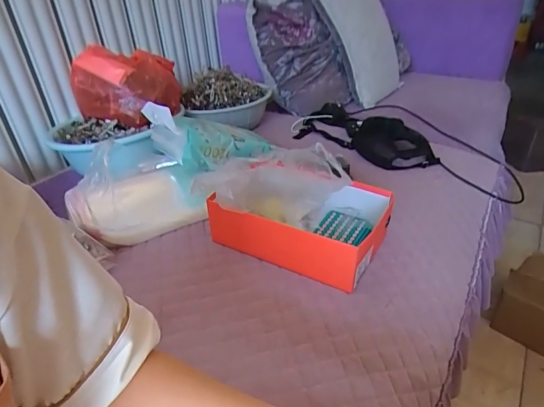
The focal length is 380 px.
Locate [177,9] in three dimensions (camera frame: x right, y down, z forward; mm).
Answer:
(-297, -611, 1191)

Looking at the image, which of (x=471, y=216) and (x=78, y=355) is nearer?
(x=78, y=355)

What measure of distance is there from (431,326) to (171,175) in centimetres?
60.4

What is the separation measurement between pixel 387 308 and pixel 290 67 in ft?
2.706

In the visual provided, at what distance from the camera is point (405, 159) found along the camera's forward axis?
97.1 cm

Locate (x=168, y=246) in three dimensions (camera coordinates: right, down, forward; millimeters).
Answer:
(-203, 85, 745)

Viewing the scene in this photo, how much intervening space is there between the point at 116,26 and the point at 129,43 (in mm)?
58

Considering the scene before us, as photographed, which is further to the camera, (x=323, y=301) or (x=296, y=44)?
(x=296, y=44)

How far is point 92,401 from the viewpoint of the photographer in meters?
0.281

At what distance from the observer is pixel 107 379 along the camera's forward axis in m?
0.287

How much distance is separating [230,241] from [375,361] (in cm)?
32.9

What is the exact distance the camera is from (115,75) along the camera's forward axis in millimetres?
878

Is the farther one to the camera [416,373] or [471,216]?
[471,216]

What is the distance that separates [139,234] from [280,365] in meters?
0.366

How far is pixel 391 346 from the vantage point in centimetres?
54.8

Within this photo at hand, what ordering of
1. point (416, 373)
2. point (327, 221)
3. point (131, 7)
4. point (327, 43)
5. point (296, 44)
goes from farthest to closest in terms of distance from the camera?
point (327, 43) → point (296, 44) → point (131, 7) → point (327, 221) → point (416, 373)

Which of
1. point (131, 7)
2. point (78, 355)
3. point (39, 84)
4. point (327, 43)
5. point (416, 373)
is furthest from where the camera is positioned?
point (327, 43)

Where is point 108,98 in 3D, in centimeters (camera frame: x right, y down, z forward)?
(-38.7, -25.0, 90.1)

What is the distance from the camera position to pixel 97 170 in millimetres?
671

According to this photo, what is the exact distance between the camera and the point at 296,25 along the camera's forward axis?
3.624 feet

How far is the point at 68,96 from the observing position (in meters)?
1.037

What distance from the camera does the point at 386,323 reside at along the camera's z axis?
58.1 centimetres

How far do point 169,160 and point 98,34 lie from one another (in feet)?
1.630
